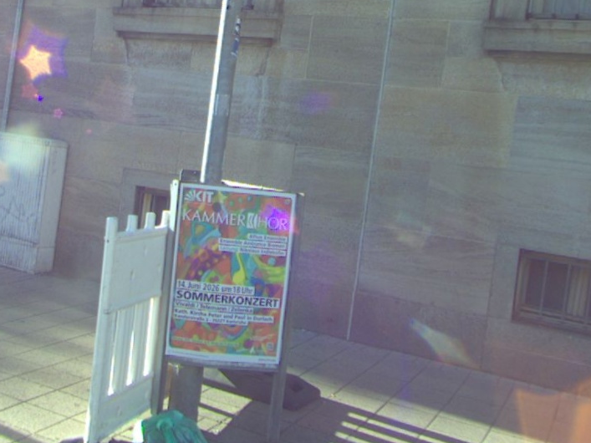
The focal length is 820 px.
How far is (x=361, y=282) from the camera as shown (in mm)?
7081

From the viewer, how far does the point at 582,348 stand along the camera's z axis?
6557 millimetres

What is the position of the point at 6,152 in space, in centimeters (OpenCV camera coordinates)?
(-288, -65, 787)

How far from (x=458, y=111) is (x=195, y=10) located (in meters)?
2.44

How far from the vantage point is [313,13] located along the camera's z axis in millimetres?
7186

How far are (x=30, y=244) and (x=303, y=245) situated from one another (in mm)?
4366

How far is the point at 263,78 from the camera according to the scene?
7248 millimetres

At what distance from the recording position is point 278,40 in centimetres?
722

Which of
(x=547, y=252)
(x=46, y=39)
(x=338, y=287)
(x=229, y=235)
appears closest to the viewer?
(x=229, y=235)

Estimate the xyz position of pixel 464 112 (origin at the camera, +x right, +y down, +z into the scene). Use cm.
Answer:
(127, -83, 680)

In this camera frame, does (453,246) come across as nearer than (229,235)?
No

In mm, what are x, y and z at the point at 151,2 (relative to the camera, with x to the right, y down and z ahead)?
(-1376, -2046, 7782)

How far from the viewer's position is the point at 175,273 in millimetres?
4135

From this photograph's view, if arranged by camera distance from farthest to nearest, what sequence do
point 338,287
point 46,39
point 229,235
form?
point 46,39 → point 338,287 → point 229,235

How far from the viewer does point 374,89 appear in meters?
7.03

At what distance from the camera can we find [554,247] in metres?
6.63

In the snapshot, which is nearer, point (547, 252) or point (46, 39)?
point (547, 252)

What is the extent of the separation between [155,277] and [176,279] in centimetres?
16

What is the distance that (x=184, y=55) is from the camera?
24.9 ft

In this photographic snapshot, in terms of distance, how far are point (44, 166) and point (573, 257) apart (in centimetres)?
458

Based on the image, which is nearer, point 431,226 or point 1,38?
point 431,226

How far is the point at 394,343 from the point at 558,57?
7.94ft

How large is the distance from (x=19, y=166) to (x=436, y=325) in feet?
13.4
